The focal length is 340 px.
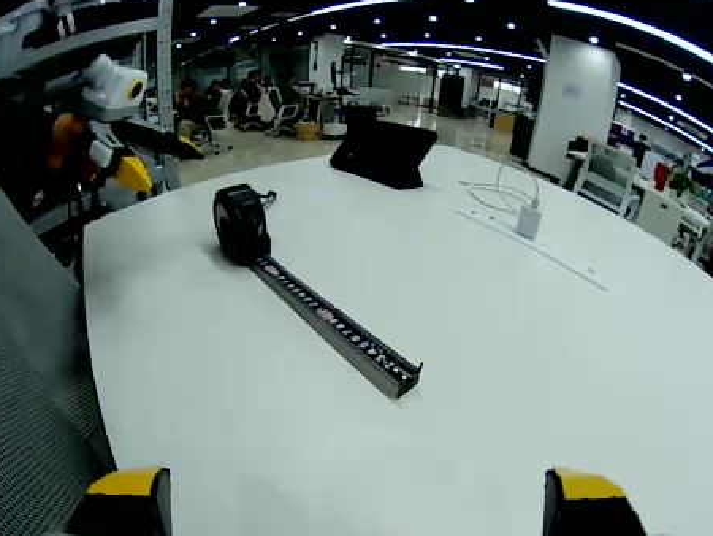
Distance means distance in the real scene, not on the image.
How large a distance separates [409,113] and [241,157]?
10.468 feet

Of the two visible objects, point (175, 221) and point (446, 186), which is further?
point (446, 186)

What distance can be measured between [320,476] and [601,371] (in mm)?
298

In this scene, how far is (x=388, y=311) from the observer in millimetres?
332

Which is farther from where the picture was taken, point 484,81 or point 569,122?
point 484,81

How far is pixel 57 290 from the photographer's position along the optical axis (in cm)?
28.6

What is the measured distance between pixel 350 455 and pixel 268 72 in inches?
273.62

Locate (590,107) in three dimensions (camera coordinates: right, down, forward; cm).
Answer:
(357.1, -265.1, 385.3)

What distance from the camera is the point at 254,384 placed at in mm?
242

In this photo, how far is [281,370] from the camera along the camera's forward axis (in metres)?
0.257

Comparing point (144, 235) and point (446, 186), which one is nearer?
point (144, 235)

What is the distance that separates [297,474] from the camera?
0.597ft

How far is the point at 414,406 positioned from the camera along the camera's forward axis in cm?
23.5

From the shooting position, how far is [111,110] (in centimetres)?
27.7

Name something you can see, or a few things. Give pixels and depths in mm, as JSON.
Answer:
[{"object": "case", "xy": [243, 222], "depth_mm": 361}]

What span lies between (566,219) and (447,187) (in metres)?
0.290

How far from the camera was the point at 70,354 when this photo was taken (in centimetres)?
24.5

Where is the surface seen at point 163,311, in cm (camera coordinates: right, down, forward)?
(-20.0, 4.0, 30.8)
